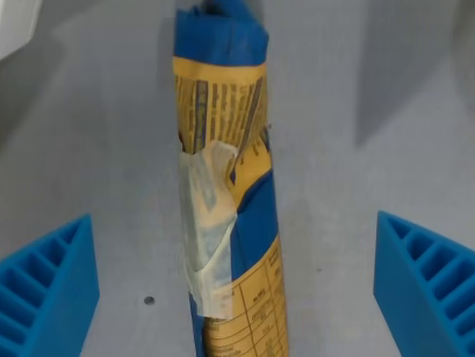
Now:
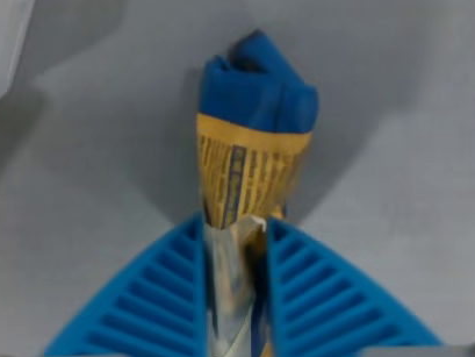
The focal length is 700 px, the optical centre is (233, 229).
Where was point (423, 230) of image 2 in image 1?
[385, 167]
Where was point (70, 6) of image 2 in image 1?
out of view
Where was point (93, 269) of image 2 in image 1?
[101, 202]
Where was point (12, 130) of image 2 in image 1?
[31, 79]
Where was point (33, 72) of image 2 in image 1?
[49, 28]
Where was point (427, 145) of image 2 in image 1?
[387, 91]
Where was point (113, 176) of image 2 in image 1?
[117, 119]
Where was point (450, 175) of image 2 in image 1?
[407, 116]
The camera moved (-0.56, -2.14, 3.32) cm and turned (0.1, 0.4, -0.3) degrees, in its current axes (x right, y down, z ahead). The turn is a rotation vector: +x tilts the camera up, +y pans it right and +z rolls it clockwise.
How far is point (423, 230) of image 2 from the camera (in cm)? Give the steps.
Same point in image 1: (385, 167)
Lens distortion: small
With the camera's turn undone = (385, 167) rotated by (-0.1, -0.4, 0.3) degrees = (380, 169)
Shift in y = 169 − 230 = -61 px
Pixels from centre = 169 − 229 = -60 px
Depth = (focal length × move down − pixels from centre × move ahead) ÷ shift = (700 × (-2.14) − (-60) × 3.32) ÷ (-61) = (-1498 − (-199.2)) ÷ (-61) = -1298.8 ÷ (-61) = 21.3 cm
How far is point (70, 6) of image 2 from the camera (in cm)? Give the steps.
Same point in image 1: out of view, so can't triangulate
Depth by eye ≈ 18.0 cm
